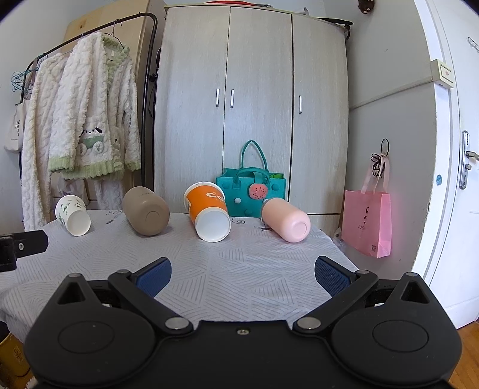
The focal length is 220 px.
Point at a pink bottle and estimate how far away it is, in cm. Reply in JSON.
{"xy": [285, 220], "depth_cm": 37.9}
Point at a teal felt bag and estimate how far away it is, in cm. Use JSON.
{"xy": [251, 191], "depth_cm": 91.9}
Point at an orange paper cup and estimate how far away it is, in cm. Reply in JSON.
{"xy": [207, 211], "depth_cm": 35.7}
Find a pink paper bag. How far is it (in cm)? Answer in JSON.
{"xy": [368, 221], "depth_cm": 84.4}
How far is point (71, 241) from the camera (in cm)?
31.5
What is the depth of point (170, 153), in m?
1.051
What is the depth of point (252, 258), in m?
0.324
